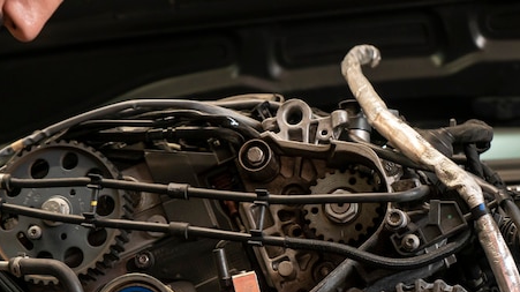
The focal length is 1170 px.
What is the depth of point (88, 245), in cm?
97.1
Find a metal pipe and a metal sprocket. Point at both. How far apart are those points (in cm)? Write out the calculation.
Metal pipe: pixel (480, 211), depth ≈ 91.4 cm
Metal sprocket: pixel (61, 201), depth ≈ 97.5 cm
Difference in the image plane ≈ 33.7 cm
Depth difference = 97.5 − 91.4 = 6.1 cm
Total distance = √(difference in the image plane² + depth difference²) = √(33.7² + 6.1²) = 34.2 cm
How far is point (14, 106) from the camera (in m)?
1.416
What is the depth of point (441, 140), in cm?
102.3
